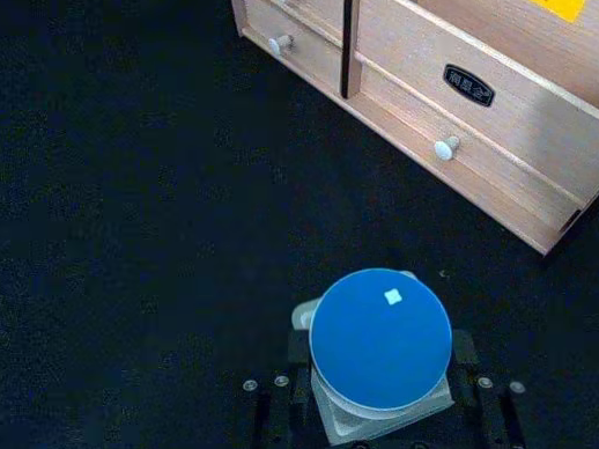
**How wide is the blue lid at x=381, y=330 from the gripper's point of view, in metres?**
about 0.046 metres

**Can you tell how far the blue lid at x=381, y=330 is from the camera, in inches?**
about 5.9 inches

